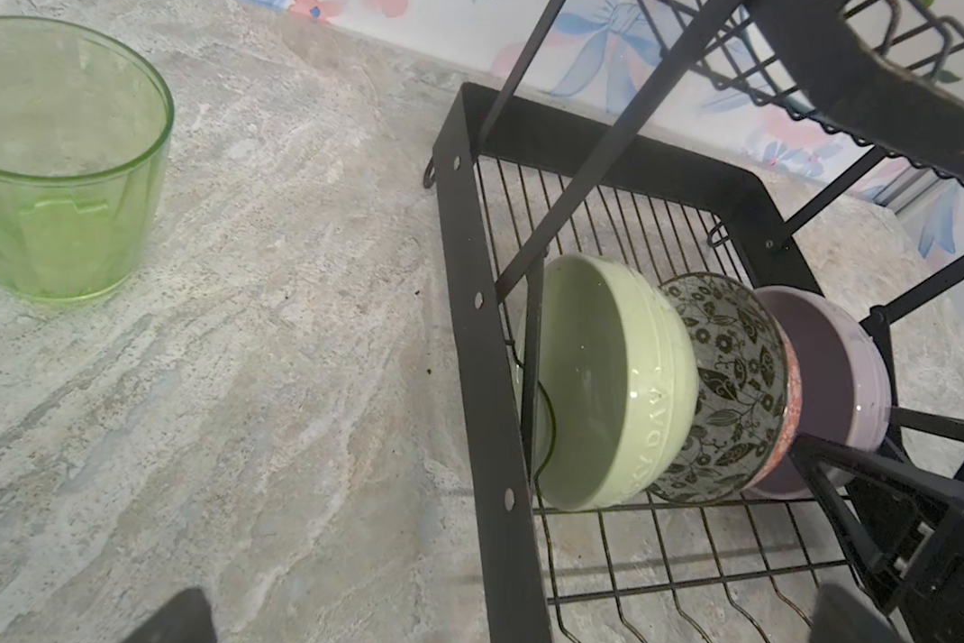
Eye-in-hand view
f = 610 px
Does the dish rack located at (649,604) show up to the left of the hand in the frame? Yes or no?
no
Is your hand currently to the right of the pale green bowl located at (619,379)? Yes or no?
no
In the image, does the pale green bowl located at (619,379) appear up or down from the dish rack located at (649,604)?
up
